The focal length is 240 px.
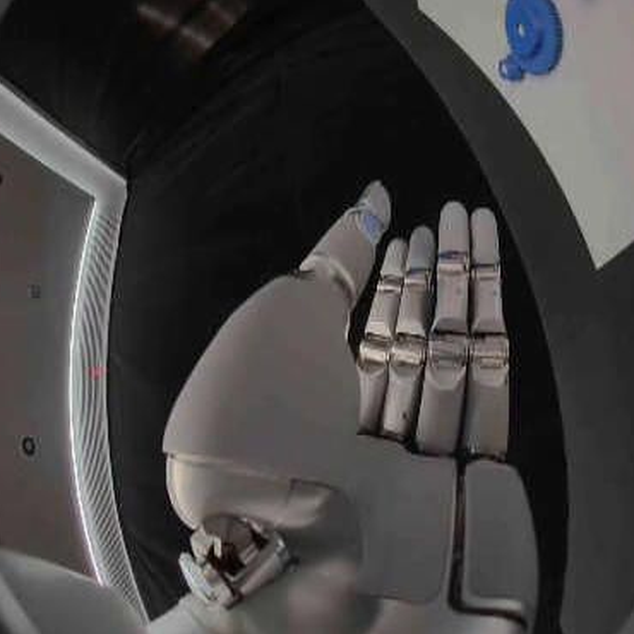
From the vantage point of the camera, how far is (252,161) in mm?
954

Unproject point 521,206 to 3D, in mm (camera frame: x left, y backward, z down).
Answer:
(-262, -214, -111)

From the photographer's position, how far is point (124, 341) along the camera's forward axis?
3.984ft

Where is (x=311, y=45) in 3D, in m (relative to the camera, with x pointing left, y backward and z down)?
(0.054, -0.931, -1.177)

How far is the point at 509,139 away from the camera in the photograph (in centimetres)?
18.6

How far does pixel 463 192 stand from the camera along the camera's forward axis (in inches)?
23.38

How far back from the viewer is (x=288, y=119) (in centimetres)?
91.0

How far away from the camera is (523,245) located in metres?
0.238

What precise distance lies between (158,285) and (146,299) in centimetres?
13.4

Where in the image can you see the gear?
(532, 21)

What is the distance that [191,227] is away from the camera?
3.475 feet

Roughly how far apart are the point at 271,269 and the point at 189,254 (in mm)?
511

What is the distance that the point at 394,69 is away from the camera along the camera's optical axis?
0.742 metres

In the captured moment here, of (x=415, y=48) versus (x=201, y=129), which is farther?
(x=201, y=129)

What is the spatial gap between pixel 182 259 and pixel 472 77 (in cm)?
122.8

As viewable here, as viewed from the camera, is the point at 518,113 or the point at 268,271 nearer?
the point at 518,113

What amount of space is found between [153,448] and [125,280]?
35.38 inches

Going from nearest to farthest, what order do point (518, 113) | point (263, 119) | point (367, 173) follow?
1. point (518, 113)
2. point (367, 173)
3. point (263, 119)
